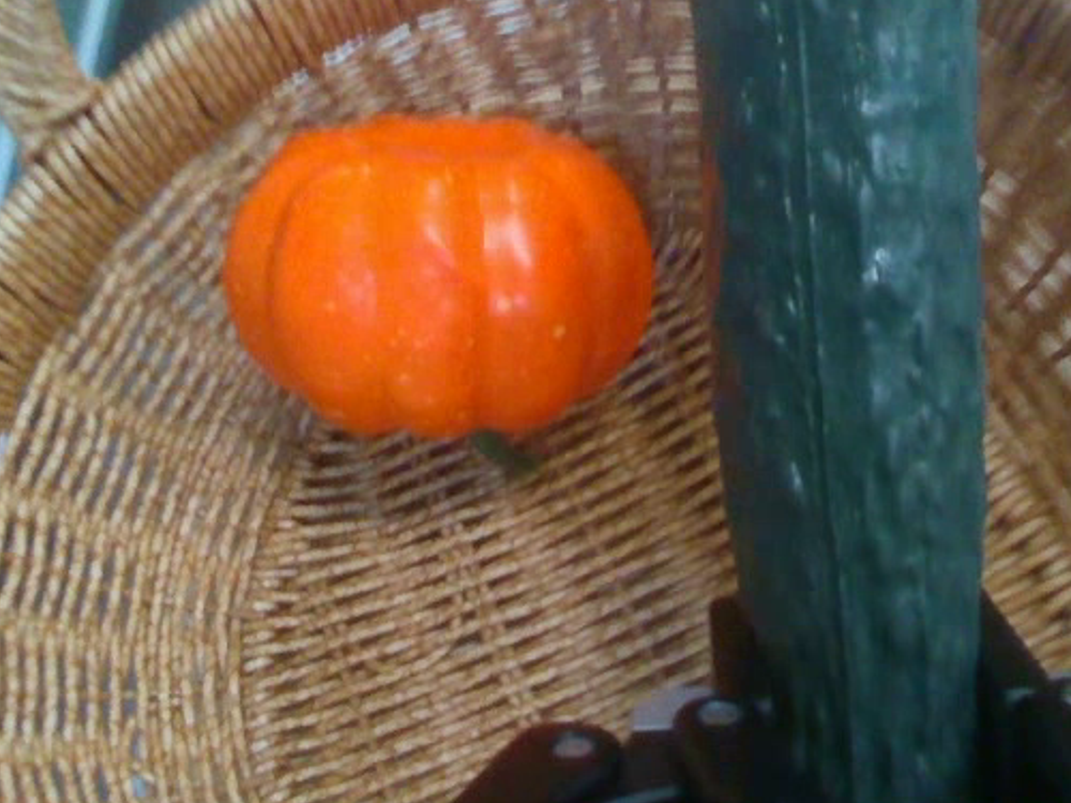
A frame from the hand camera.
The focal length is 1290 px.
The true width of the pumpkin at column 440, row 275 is three inches.
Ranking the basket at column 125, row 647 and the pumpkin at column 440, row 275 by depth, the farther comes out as the basket.
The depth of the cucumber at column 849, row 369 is six inches.
